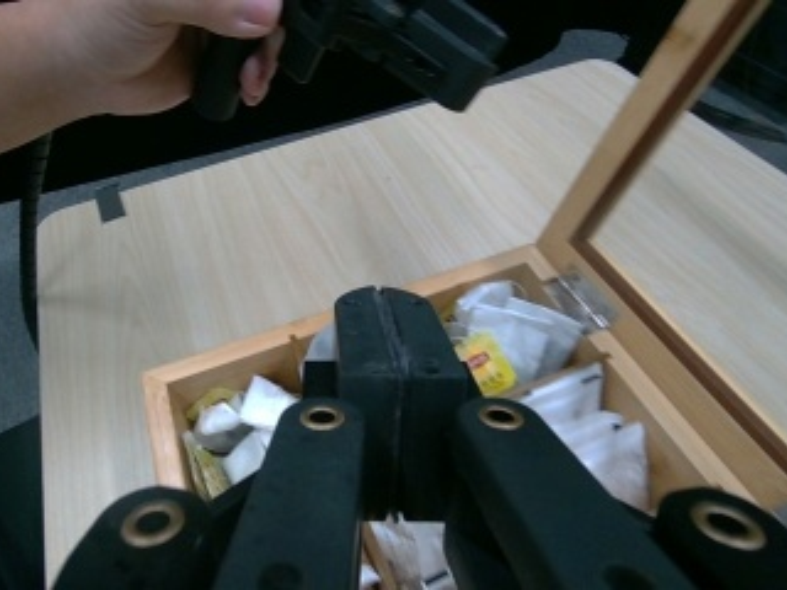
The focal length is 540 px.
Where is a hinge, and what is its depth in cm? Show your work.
Pixel: (576, 296)
Edge pixels: (558, 279), (607, 328)
Size in the image = √((607 - 558)² + (328 - 279)²) = 69 px
True size ≈ 3.6 cm
Distance = focal length × true size / size in the image = 540 × 3.6 / 69 = 28.2 cm
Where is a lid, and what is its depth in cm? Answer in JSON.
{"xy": [714, 247], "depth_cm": 39.5}
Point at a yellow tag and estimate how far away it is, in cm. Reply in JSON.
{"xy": [490, 362], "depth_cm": 27.5}
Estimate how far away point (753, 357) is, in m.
0.335
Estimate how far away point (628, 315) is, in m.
0.260
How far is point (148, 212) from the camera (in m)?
0.463
